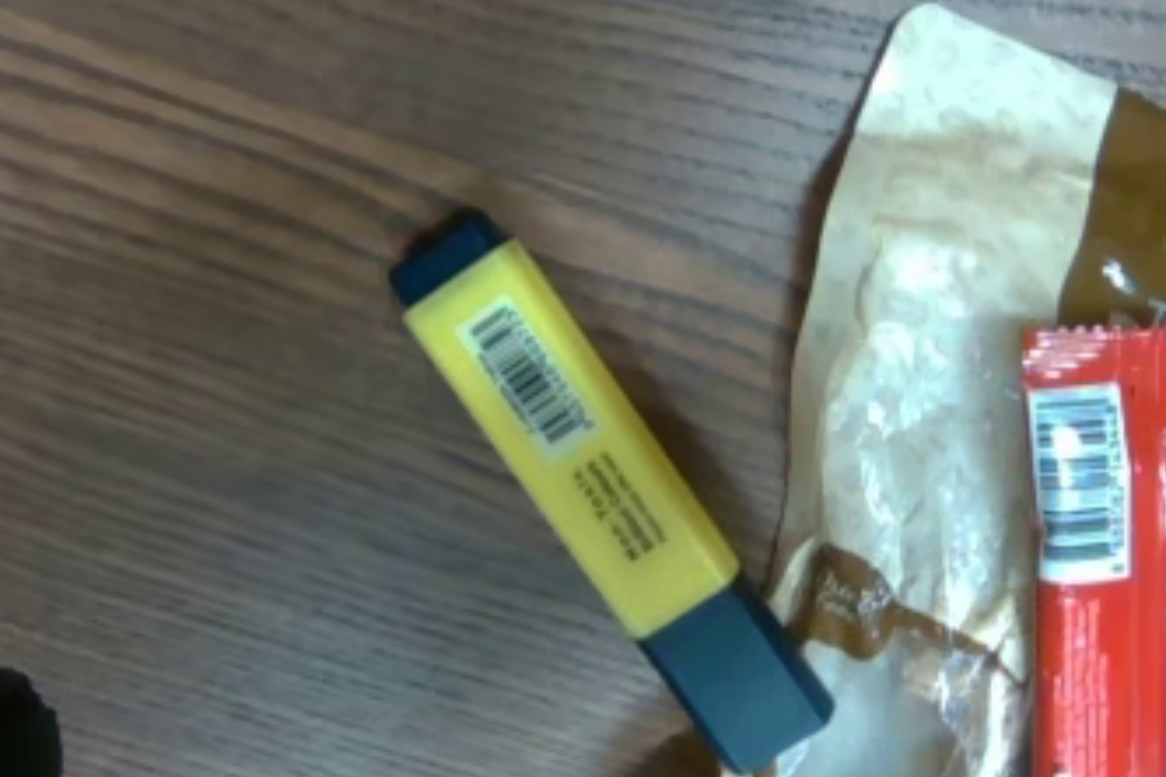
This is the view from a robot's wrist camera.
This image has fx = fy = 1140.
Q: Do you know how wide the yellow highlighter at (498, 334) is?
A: Side to side, the width of the yellow highlighter at (498, 334) is about 2.4 cm.
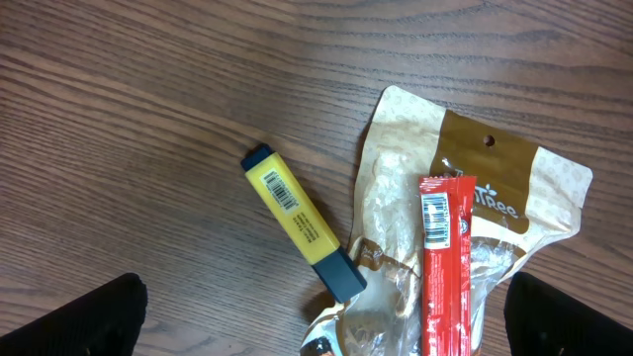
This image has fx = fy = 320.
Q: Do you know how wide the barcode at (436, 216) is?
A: Side to side, the width of the barcode at (436, 216) is about 1.5 cm.
